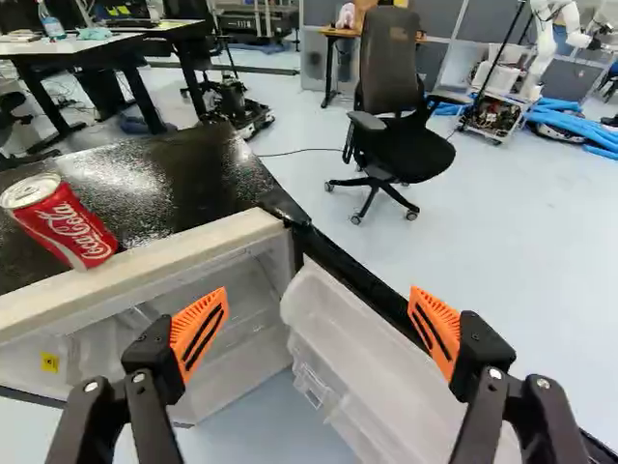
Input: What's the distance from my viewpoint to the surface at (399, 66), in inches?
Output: Depth: 46.8 inches.
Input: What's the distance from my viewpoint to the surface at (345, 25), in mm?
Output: Depth: 2412 millimetres.
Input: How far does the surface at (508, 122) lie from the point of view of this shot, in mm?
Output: Estimated at 2216 millimetres.
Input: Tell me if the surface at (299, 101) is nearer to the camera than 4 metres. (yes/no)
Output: Yes
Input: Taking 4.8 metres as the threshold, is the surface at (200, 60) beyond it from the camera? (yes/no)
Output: No
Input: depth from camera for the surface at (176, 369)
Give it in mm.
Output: About 117 millimetres.
